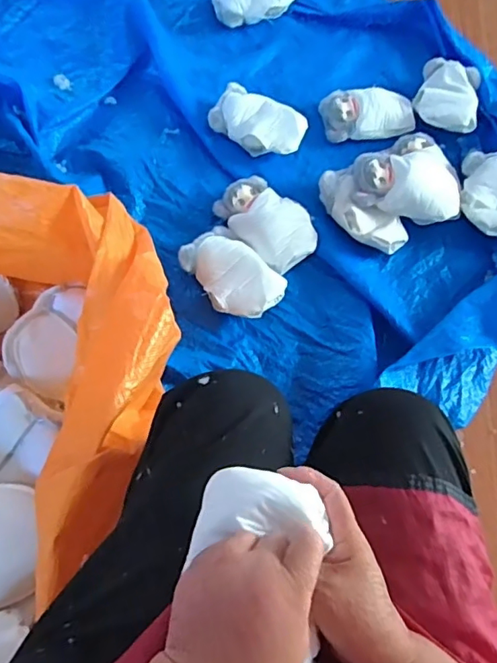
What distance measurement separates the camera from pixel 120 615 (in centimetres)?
39.2

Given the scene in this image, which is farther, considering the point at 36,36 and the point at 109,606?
the point at 36,36

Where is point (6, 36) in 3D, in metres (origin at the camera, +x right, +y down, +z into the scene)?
(-0.517, -0.630, 1.122)

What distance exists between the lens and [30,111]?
98.1cm

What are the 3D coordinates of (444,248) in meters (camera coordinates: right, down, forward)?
(0.356, -0.151, 0.950)

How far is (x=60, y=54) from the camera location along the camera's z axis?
110.7cm

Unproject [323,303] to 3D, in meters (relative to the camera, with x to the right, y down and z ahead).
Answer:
(0.130, -0.048, 0.902)

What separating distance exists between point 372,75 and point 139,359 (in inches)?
33.73

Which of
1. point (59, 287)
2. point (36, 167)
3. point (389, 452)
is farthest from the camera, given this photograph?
point (36, 167)

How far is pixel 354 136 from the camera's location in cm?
101.6

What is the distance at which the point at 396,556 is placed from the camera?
0.423 metres

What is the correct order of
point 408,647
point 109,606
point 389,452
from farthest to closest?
point 389,452
point 109,606
point 408,647

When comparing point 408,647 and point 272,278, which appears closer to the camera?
point 408,647

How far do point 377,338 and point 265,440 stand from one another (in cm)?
44.4

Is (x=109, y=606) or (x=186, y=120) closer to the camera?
(x=109, y=606)

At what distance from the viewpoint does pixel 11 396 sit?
2.307 feet

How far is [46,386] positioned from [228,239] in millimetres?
380

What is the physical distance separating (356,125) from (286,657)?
3.072 feet

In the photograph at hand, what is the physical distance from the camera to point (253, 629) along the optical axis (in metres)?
0.299

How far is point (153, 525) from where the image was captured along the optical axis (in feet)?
1.422

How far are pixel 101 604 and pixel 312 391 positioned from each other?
49.7 centimetres

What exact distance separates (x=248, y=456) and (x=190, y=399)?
3.35 inches

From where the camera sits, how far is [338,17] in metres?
1.134
